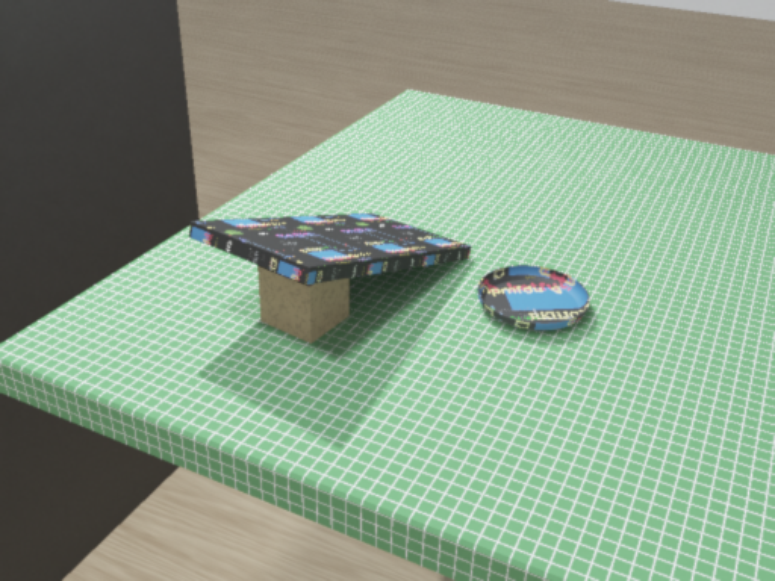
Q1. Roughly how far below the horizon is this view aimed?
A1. about 31 deg

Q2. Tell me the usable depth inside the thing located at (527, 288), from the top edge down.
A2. about 0.9 centimetres

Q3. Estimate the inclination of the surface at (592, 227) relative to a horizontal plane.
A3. about 0 deg

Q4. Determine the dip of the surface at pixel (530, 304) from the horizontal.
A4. about 0 deg

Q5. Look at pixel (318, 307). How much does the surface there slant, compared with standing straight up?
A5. about 0 deg

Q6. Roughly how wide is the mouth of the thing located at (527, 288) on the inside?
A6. about 7.5 centimetres

